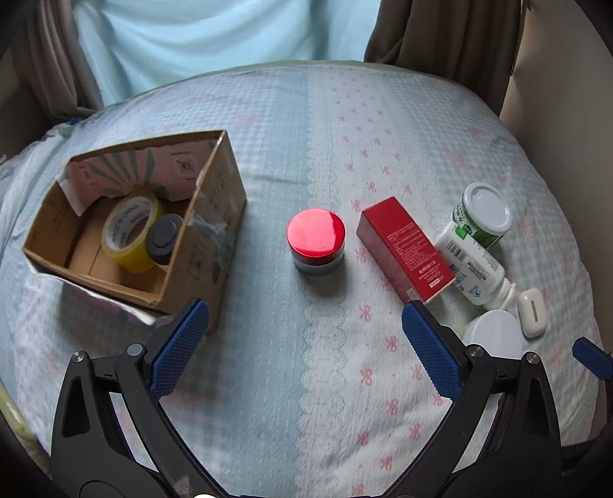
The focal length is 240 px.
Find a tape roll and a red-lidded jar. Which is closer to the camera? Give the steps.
Tape roll: at (139, 206), depth ≈ 24.9 cm
Red-lidded jar: at (316, 232), depth ≈ 20.9 cm
Comparison: 20.9 < 24.9
Closer: red-lidded jar
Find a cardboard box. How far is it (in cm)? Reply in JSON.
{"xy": [416, 270], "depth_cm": 18.6}
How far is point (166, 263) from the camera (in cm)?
19.3
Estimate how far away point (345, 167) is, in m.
0.296
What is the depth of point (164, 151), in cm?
21.0
